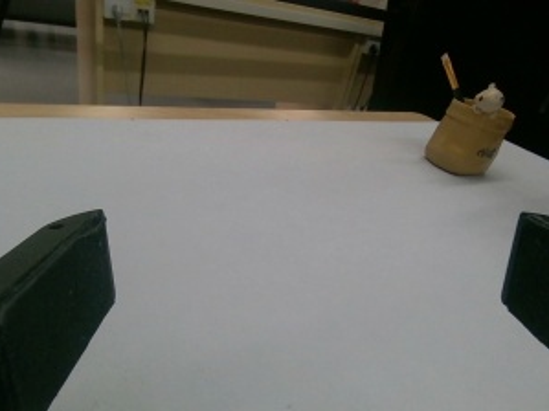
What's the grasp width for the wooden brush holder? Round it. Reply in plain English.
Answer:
Looks like 7cm.
